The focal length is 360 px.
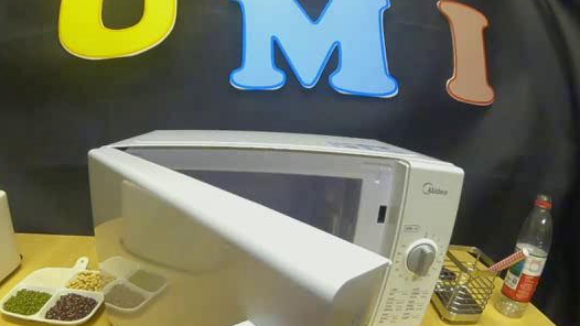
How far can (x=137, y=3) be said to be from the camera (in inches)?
27.33

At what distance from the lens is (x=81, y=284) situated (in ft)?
1.525

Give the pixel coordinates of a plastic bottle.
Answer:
(526, 262)

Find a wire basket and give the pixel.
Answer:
(463, 284)

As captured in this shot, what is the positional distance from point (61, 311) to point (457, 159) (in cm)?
84.0

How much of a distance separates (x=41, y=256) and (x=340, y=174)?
0.607 metres

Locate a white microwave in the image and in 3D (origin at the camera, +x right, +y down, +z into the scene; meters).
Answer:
[382, 196], at (0.103, 0.038, 0.393)

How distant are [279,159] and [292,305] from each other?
0.263 m

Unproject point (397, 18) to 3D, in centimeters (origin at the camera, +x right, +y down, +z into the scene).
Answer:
(26.1, -38.7, 73.7)

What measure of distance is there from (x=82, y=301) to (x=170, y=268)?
367mm

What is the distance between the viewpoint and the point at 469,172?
0.778m

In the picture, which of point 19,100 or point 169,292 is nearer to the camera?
point 169,292

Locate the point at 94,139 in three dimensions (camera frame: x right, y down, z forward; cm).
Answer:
(-41.5, -7.8, 70.8)

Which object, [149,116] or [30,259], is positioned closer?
[30,259]

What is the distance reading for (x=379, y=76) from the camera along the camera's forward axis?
29.65 inches

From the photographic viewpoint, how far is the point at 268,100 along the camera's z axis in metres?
0.753

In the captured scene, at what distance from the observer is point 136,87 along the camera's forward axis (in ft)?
2.346

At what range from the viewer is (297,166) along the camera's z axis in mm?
366

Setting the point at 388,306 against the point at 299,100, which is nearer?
the point at 388,306

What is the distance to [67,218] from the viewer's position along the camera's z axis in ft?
2.335
